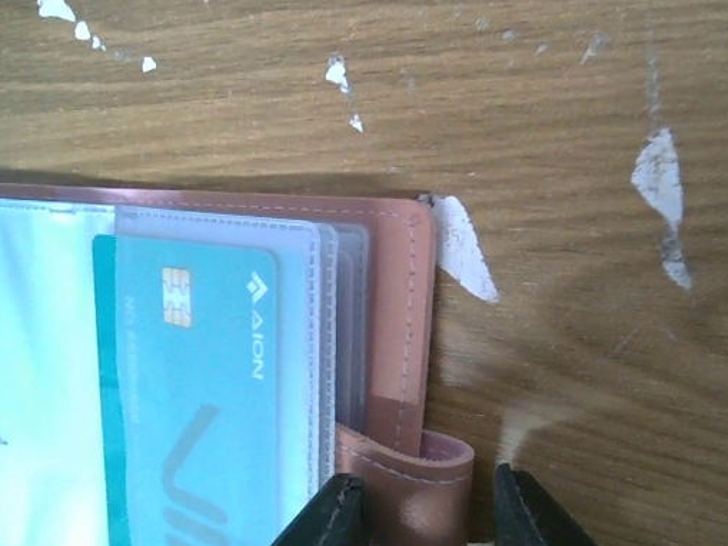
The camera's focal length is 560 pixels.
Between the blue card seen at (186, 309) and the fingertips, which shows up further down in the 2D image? The fingertips.
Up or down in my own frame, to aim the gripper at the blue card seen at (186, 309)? Up.
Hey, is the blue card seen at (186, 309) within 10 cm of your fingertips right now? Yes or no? Yes.
